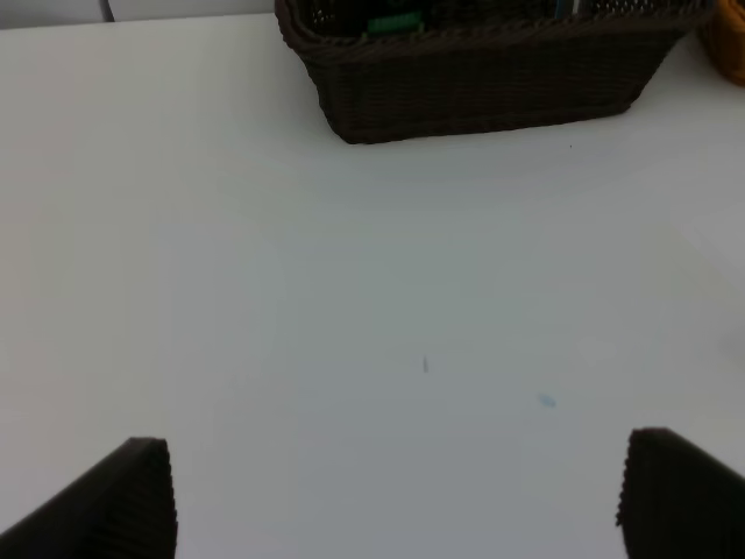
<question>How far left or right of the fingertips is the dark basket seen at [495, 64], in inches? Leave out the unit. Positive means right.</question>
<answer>+3.1</answer>
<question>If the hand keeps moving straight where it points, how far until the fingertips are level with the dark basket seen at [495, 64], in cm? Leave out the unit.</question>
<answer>39.8</answer>
